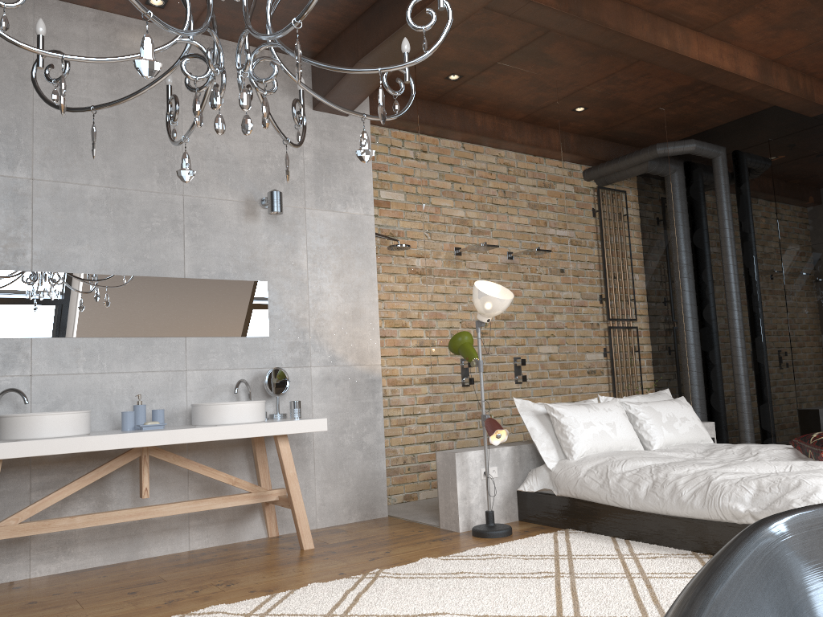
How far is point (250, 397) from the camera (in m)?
4.487
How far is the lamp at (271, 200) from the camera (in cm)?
483.0
